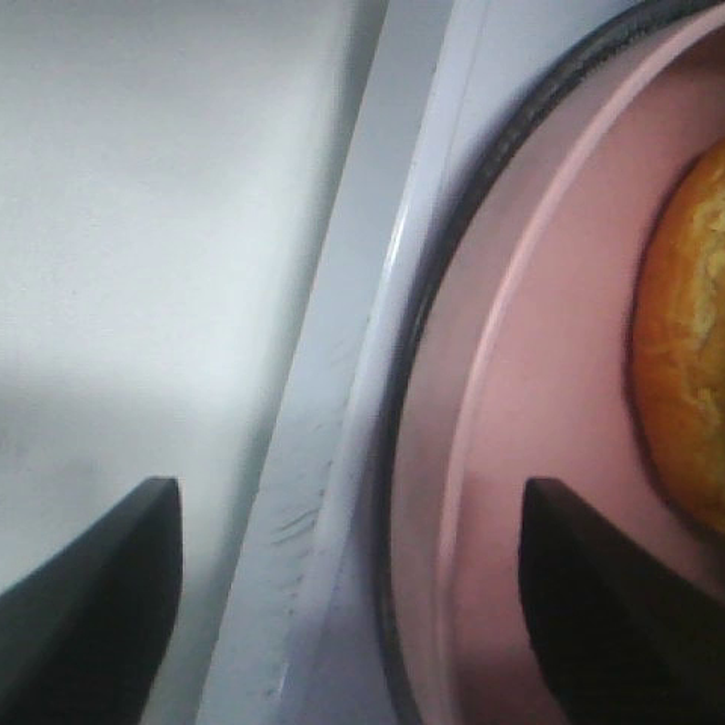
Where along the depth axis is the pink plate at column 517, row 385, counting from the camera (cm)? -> 17 cm
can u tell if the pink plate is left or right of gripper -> right
